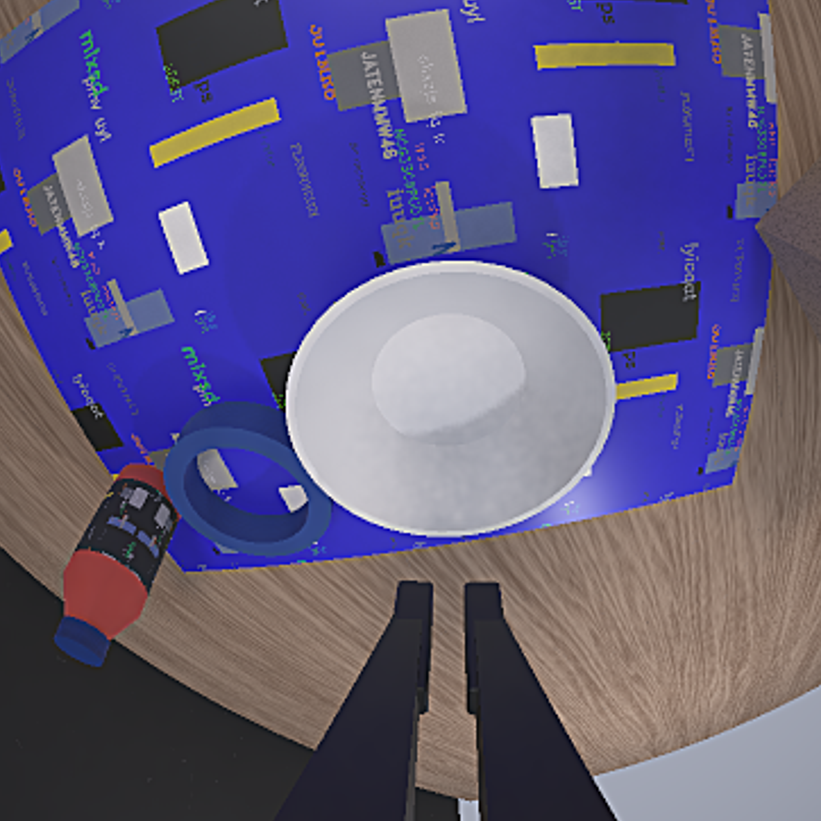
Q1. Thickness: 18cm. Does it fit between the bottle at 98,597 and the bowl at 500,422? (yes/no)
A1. No.

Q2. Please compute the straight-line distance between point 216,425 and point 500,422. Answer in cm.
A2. 15

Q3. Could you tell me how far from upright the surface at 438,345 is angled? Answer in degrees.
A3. 90

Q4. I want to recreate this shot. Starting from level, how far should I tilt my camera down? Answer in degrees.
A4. 56

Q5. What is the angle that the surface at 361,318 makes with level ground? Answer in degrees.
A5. 48

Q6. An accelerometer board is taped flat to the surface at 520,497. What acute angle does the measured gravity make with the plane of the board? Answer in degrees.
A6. 40

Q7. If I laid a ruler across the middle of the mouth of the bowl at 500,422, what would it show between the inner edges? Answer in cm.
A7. 14

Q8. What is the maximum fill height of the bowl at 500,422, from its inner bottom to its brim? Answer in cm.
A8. 3

